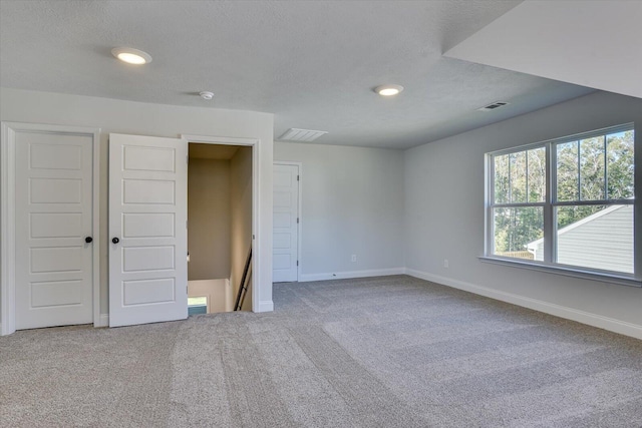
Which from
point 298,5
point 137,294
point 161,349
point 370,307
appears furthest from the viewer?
point 370,307

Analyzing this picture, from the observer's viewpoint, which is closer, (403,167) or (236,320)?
(236,320)

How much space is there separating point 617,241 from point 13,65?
5.72 m

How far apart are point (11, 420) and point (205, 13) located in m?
2.63

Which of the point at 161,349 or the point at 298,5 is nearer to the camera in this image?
the point at 298,5

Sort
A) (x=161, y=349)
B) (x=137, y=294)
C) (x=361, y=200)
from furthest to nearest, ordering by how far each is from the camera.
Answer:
1. (x=361, y=200)
2. (x=137, y=294)
3. (x=161, y=349)

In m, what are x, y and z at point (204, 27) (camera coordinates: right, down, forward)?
(-0.76, -1.22, 2.25)

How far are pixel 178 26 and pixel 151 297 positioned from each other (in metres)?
2.72

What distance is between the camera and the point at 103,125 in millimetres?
3627

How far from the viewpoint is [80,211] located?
361 cm

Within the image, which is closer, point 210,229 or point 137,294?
point 137,294

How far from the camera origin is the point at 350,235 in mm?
6336

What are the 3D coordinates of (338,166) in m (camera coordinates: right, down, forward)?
(0.32, -0.86, 6.28)

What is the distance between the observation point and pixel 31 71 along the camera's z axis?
116 inches

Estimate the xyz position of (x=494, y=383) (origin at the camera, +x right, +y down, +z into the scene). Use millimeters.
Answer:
(1211, 1187, 2416)

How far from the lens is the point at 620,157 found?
346cm

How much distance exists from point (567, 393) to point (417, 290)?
9.82ft

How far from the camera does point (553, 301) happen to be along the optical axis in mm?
4008

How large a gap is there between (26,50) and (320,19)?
2.22 meters

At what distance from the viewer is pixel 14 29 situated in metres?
2.27

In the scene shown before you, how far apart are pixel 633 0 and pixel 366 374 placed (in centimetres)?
265

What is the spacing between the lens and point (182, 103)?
378cm

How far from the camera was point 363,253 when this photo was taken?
6.42m
